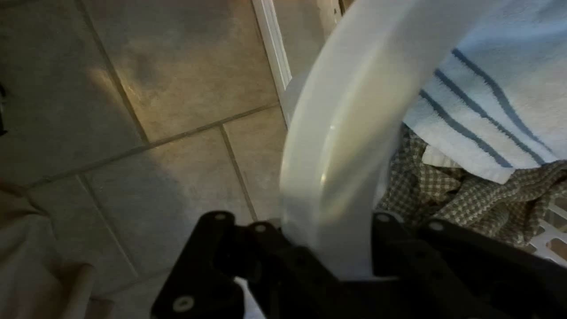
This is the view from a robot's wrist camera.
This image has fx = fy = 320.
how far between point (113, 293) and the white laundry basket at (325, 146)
The direct distance between point (113, 293) and the white laundry basket at (325, 146) works out to 878 mm.
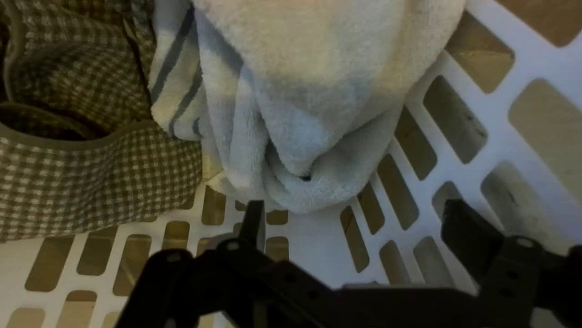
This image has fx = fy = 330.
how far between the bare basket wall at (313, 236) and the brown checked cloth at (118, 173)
The direct distance between the bare basket wall at (313, 236) and the brown checked cloth at (118, 173) works out to 166 mm.
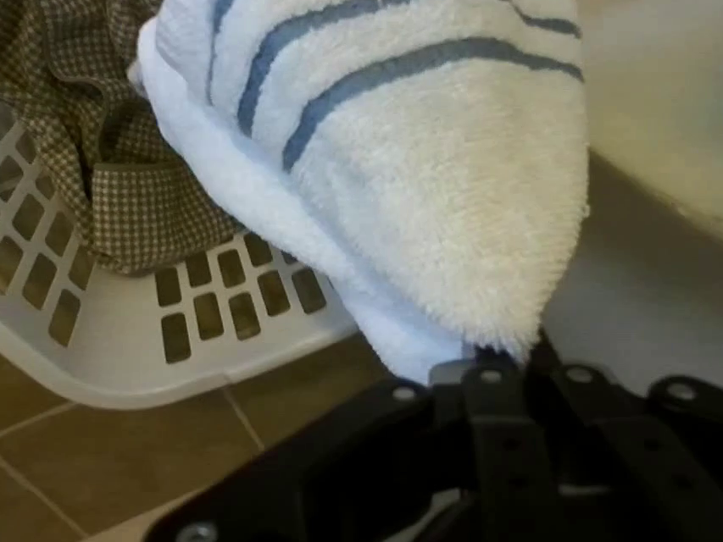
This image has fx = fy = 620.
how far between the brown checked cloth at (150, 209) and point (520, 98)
The direct distance between the brown checked cloth at (150, 209) and point (520, 98) works out to 518 mm.
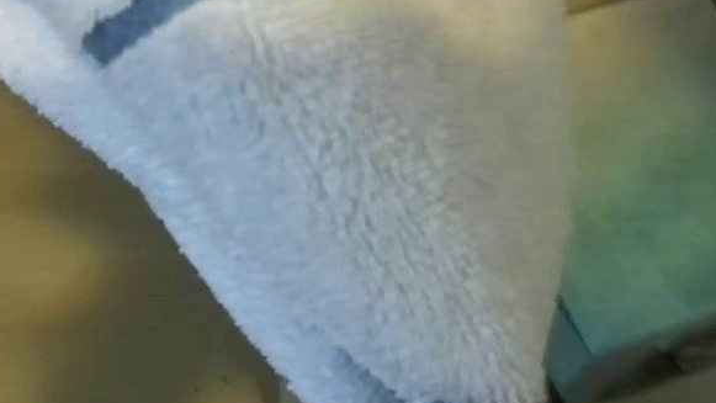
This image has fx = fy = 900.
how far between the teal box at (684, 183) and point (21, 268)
The direct distance between the teal box at (684, 183) and point (21, 268) works out to 731 mm.
